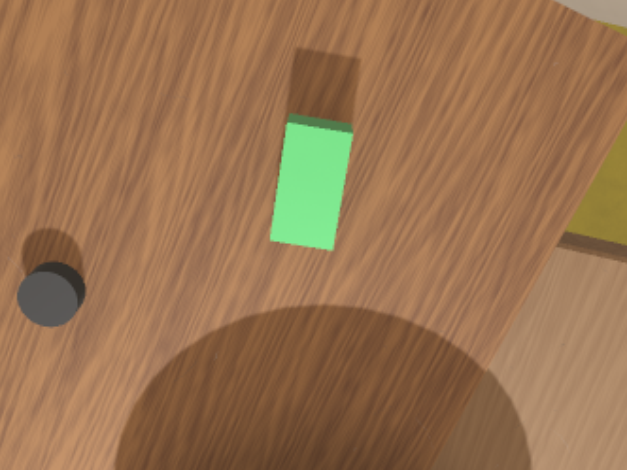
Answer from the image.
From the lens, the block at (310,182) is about 36 cm away.
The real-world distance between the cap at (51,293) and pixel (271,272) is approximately 10 cm.
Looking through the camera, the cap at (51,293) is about 38 cm away.
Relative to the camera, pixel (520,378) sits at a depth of 41 cm.
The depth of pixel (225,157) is 38 cm.
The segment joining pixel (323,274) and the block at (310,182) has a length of 5 cm.
